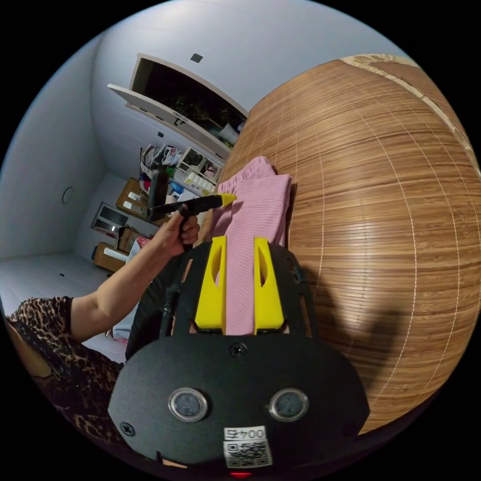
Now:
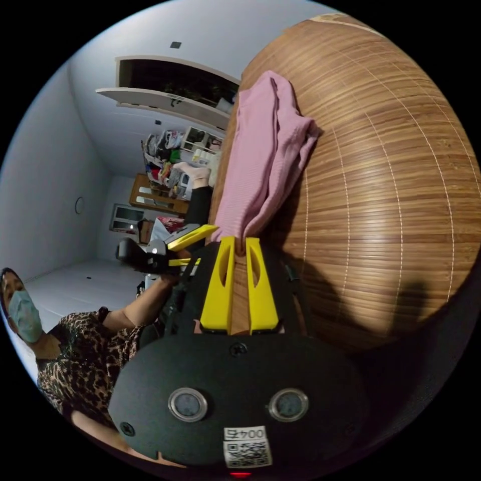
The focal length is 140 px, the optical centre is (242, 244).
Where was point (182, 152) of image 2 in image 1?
[177, 171]
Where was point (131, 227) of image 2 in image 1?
[112, 229]
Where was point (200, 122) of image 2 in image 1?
[200, 144]
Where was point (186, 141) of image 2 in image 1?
[183, 161]
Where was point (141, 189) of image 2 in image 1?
[130, 194]
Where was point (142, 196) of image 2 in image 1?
[130, 201]
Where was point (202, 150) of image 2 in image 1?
[196, 174]
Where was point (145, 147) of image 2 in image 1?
[143, 156]
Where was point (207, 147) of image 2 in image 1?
[202, 172]
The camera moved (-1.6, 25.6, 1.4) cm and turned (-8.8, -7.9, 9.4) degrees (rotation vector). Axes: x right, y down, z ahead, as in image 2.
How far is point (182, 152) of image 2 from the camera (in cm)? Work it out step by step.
Match in image 1: (177, 171)
Lens distortion: too large to triangulate
Estimated depth ~ 240.6 cm
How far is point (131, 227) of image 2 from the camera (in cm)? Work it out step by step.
Match in image 1: (112, 229)
Lens distortion: too large to triangulate
Estimated depth ~ 443.9 cm
